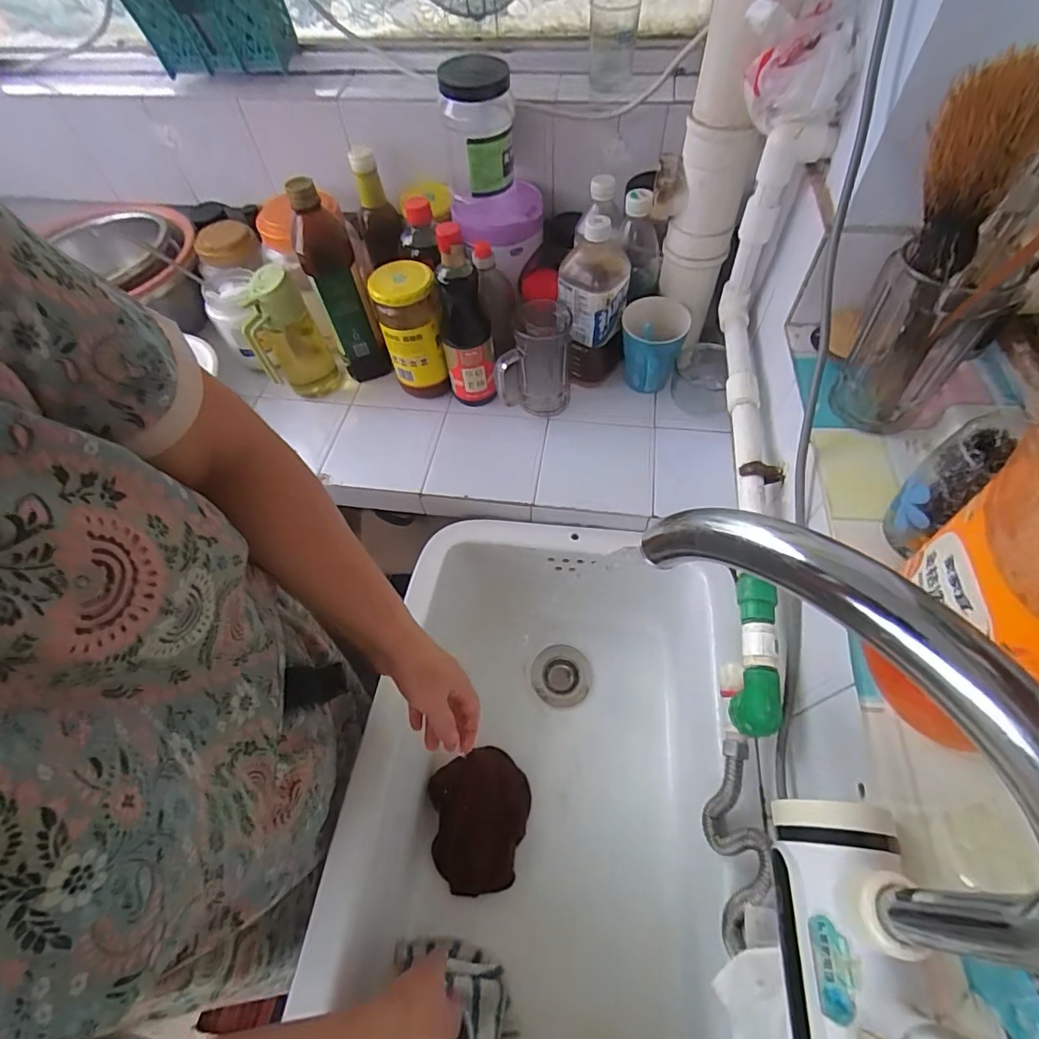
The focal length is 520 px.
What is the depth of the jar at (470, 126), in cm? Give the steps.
Endpoints: (469, 53), (487, 197)
True span ≈ 18.5 cm
Span in pixels = sqrt((487 - 469)^2 + (197 - 53)^2) = 145 px
Distance from the camera = focal length * true span / span in pixels = 520 * 18.5 / 145 = 66.3 cm
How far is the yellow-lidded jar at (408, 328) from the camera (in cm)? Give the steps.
Endpoints: (398, 260), (418, 396)
True span ≈ 19.2 cm
Span in pixels = sqrt((418 - 398)^2 + (396 - 260)^2) = 137 px
Distance from the camera = focal length * true span / span in pixels = 520 * 19.2 / 137 = 72.9 cm
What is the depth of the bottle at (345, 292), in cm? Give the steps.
Endpoints: (300, 176), (368, 381)
True span ≈ 29.7 cm
Span in pixels = sqrt((368 - 300)^2 + (381 - 176)^2) = 216 px
Distance from the camera = focal length * true span / span in pixels = 520 * 29.7 / 216 = 71.5 cm
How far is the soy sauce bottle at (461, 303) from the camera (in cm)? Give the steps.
Endpoints: (452, 221), (474, 406)
True span ≈ 23.9 cm
Span in pixels = sqrt((474 - 452)^2 + (406 - 221)^2) = 186 px
Distance from the camera = focal length * true span / span in pixels = 520 * 23.9 / 186 = 66.8 cm
